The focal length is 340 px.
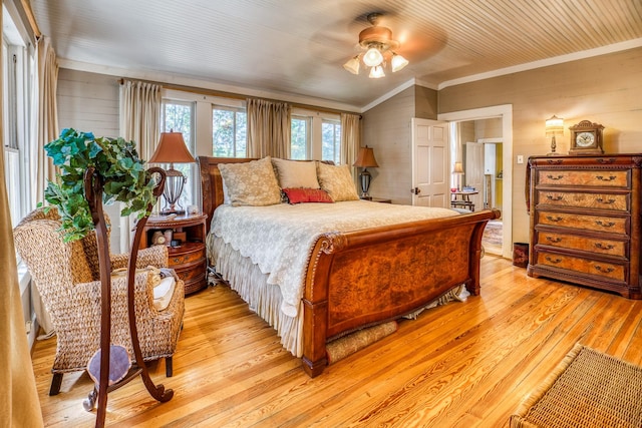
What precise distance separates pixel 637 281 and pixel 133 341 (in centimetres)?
406

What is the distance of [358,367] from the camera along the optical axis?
2.03 metres

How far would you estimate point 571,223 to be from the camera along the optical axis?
3.48 metres

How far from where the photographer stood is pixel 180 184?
3.88 meters

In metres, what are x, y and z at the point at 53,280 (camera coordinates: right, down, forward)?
(-1.27, 0.31, 1.62)

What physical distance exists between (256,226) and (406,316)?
52.9 inches

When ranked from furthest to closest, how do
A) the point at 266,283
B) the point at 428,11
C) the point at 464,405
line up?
the point at 428,11 > the point at 266,283 > the point at 464,405

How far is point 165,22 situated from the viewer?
9.57 ft

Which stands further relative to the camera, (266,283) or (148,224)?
(148,224)

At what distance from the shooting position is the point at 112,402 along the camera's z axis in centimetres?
171

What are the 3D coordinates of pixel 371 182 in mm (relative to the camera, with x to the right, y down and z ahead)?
(841, -516, 5668)

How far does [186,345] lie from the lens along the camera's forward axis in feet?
7.48

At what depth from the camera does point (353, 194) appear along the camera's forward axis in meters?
4.04

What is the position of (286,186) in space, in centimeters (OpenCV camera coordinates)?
(-37, -29, 370)

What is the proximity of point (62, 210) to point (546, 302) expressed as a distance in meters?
3.55

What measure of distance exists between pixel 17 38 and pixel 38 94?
1.27ft

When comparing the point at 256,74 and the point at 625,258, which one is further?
the point at 256,74

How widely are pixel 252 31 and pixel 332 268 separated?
8.01ft

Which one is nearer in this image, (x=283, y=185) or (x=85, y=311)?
(x=85, y=311)

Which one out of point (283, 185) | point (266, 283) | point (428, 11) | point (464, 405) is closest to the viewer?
point (464, 405)

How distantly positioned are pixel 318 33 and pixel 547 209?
9.80ft

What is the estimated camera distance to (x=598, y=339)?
234 cm

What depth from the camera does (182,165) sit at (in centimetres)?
402
